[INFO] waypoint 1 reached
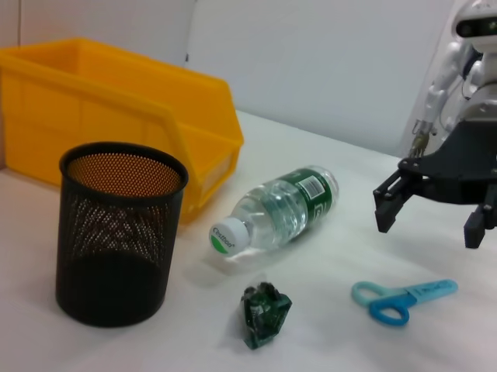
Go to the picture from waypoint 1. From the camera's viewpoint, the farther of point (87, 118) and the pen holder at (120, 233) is point (87, 118).
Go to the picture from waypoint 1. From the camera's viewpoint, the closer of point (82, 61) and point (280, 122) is point (82, 61).
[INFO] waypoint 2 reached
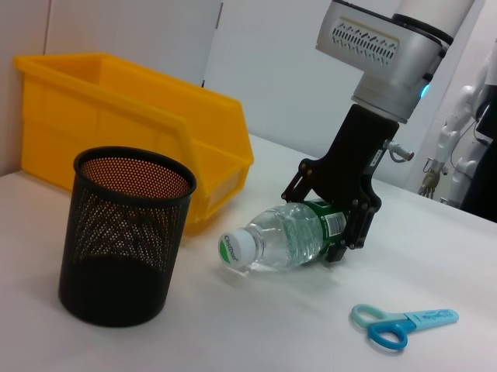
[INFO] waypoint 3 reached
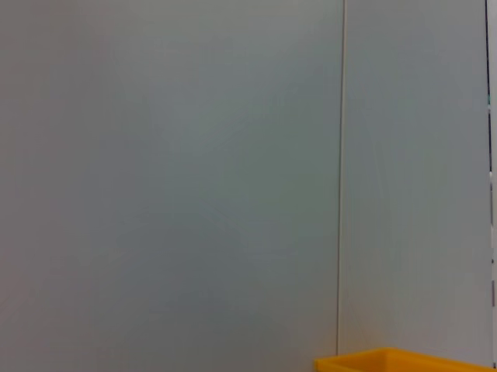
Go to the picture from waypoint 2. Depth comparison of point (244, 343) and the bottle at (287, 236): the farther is the bottle at (287, 236).
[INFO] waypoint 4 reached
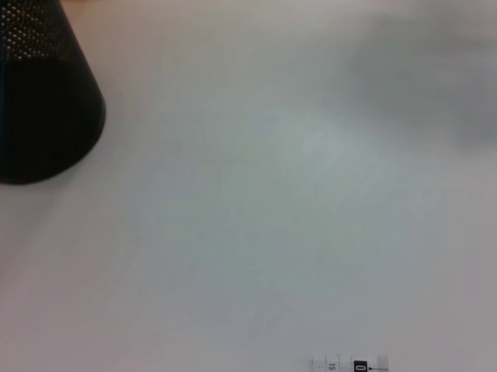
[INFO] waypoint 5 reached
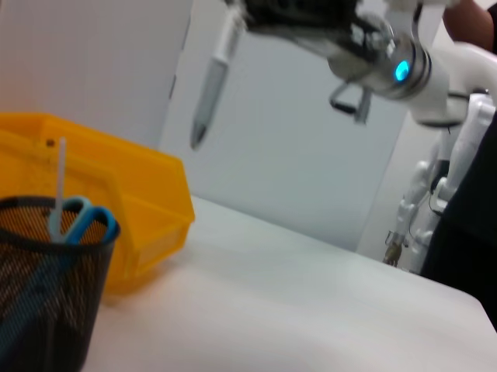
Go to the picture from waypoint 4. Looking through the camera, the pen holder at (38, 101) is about 210 millimetres away.
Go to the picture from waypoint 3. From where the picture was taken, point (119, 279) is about 393 millimetres away.
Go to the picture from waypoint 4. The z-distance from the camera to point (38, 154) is 230 millimetres.
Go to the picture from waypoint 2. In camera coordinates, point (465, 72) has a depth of 2275 millimetres.
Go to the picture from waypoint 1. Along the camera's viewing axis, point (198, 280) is 391 millimetres out.
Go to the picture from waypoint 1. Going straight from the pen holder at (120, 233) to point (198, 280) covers 112 millimetres.
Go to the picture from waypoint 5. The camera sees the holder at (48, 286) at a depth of 289 millimetres.
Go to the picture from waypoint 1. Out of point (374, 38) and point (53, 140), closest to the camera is point (53, 140).
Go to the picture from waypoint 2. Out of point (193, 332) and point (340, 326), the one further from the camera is point (340, 326).
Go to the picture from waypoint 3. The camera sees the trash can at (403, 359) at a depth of 590 millimetres.
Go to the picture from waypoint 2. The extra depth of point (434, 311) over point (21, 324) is 141 millimetres.
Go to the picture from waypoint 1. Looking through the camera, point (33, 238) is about 396 millimetres away.
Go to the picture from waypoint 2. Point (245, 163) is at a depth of 530 millimetres.
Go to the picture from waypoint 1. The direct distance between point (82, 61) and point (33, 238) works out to 241 millimetres.
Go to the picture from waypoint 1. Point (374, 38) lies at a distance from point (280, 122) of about 211 millimetres.
